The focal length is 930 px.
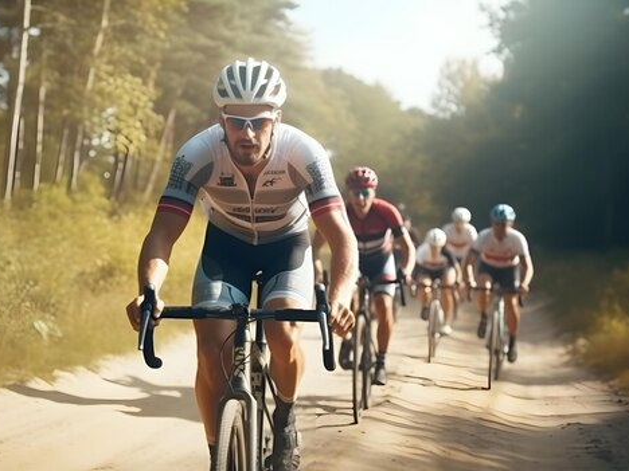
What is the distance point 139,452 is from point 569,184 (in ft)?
95.4

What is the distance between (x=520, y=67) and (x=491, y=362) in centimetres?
2423

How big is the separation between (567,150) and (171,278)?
19.3 m

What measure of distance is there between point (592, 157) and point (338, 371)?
73.4 ft

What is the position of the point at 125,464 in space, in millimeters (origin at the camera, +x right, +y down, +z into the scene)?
(-1360, 1656, 6646)

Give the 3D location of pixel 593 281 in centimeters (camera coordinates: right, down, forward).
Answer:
(686, 113, 2323)

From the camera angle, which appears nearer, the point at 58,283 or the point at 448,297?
the point at 58,283

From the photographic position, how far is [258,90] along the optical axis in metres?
4.77

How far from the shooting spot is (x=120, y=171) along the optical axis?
35986 millimetres

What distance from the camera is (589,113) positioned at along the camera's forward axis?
3100 cm

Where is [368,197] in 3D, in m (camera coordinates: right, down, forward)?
(0.58, -0.40, 9.98)

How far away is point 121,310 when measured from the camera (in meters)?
13.6

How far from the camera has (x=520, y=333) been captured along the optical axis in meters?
20.2

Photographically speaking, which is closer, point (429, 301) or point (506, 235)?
point (506, 235)

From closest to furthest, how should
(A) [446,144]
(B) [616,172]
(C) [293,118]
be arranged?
(B) [616,172]
(C) [293,118]
(A) [446,144]

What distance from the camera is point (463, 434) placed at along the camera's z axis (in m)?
8.54

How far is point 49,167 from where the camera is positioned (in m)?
49.4

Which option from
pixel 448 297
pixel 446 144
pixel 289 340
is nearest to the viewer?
pixel 289 340

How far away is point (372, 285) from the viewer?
1023 cm

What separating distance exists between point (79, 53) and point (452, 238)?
1431 cm

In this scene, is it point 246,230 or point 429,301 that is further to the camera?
point 429,301

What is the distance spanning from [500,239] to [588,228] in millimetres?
22247

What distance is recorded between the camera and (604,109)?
100 feet
